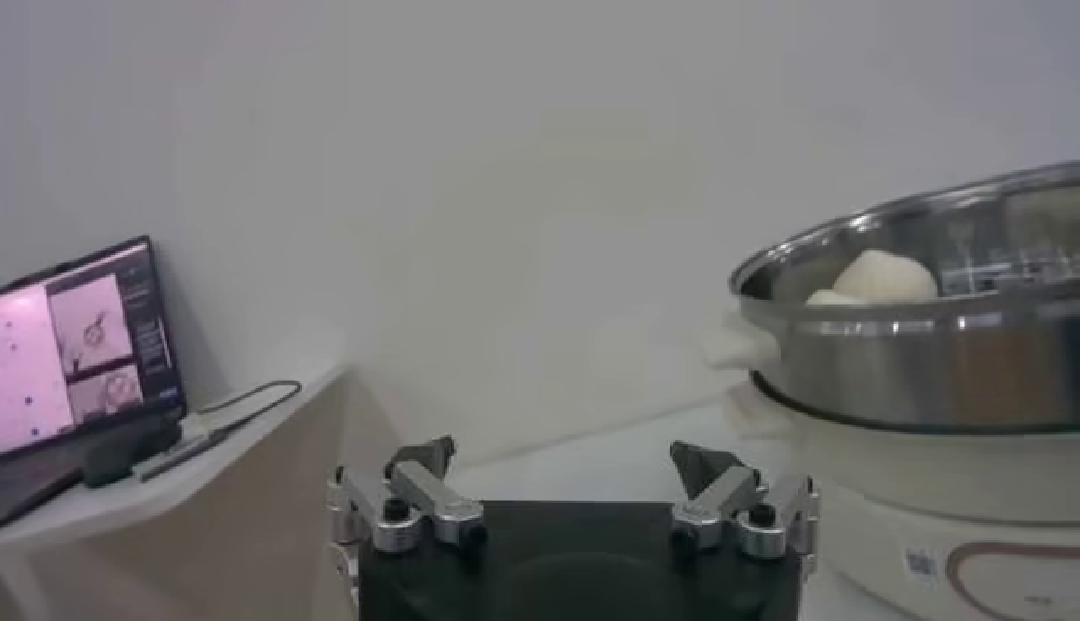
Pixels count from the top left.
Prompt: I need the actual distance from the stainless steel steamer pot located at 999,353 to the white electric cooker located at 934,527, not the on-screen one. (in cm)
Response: 12.0 cm

